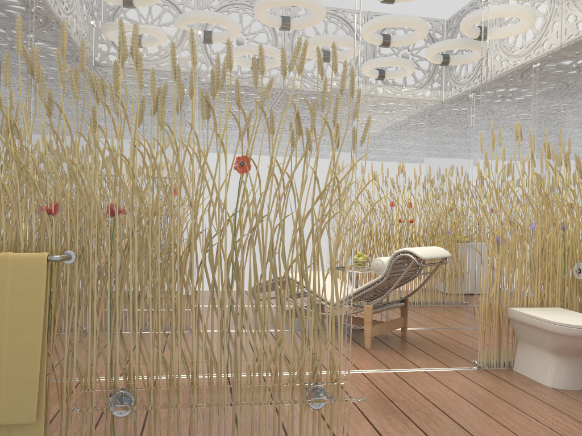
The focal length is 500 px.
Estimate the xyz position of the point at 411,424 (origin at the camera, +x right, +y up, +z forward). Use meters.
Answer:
(0.60, -1.03, 2.50)

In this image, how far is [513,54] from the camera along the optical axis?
138 inches

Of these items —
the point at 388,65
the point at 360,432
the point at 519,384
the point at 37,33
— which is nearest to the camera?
the point at 37,33

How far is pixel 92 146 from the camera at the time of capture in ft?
5.98

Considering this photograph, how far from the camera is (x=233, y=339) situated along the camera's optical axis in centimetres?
192

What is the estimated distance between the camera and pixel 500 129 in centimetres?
349

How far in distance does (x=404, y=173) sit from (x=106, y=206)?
15.3 feet

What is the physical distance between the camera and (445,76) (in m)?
7.46

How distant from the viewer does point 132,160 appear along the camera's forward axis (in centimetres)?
185

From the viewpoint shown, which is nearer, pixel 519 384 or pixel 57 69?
pixel 57 69

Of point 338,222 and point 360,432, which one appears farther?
point 360,432

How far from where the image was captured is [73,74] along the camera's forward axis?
1811mm

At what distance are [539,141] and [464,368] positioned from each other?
1.68 m

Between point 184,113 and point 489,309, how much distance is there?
2593 mm

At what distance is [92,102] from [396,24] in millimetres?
4044

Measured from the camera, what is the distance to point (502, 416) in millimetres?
2636

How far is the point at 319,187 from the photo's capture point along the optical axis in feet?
6.48

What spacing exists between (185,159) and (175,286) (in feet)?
1.56

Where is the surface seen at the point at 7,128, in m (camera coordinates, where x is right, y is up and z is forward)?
(-1.00, 0.32, 1.77)

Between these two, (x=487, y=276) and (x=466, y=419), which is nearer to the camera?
(x=466, y=419)

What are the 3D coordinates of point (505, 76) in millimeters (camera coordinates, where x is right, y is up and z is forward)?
(1486, 982, 3492)

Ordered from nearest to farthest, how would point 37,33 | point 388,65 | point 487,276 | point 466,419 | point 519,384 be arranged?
point 37,33 → point 466,419 → point 519,384 → point 487,276 → point 388,65

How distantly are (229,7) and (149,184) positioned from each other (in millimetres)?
734
